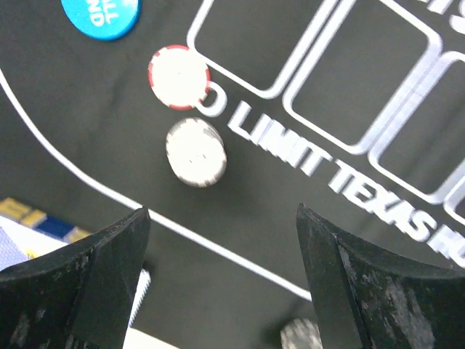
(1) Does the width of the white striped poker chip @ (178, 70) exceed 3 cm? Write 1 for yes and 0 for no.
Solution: 1
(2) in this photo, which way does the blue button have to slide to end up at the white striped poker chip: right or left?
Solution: Right.
